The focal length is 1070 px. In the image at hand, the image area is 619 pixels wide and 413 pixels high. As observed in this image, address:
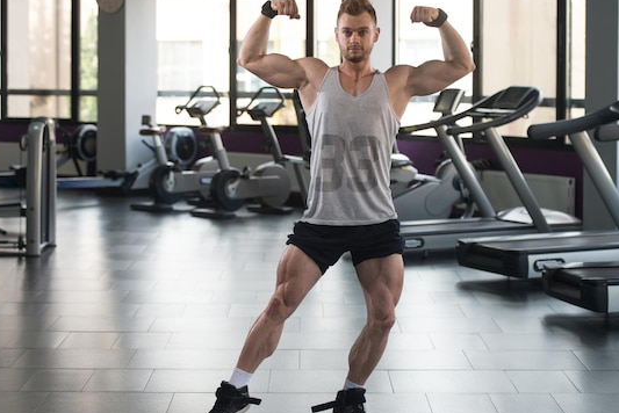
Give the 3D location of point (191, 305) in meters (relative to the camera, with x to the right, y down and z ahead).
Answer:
(-0.62, 0.52, 5.58)

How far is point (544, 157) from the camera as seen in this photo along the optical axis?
28.6ft

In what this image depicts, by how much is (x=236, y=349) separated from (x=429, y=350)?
826 millimetres

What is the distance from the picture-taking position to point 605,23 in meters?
7.32

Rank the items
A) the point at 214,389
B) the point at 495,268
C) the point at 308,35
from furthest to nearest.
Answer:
the point at 308,35 → the point at 495,268 → the point at 214,389

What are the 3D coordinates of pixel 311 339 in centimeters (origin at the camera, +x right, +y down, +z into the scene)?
(1, 59, 477)

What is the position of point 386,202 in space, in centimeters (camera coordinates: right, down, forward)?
(23, -1, 325)

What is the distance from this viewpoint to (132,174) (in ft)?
36.3

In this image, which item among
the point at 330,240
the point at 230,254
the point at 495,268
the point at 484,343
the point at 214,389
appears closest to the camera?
the point at 330,240

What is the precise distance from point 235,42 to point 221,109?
2.61 feet

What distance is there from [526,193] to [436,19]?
3865mm

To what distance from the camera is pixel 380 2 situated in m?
9.94

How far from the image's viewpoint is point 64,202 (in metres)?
10.9

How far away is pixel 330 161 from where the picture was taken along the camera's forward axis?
317 centimetres

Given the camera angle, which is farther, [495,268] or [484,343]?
[495,268]

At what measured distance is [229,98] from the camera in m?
11.8

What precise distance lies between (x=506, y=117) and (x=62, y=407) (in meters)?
4.05

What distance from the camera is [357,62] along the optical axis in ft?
10.5

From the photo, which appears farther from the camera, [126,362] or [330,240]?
[126,362]

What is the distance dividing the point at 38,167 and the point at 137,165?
15.3ft

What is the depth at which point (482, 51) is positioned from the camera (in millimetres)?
9427

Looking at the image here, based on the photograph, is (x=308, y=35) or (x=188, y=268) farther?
(x=308, y=35)

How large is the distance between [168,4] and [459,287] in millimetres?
7152
